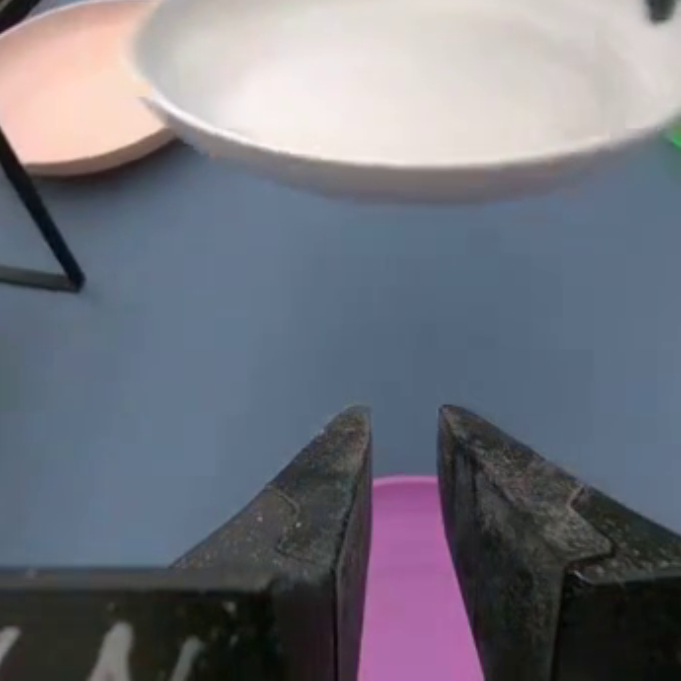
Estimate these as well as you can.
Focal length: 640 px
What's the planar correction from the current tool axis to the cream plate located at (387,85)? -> Right 0.5 cm, up 6.1 cm
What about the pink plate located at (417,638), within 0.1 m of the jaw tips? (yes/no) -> No
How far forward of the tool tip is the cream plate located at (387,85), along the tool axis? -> 16.2 cm
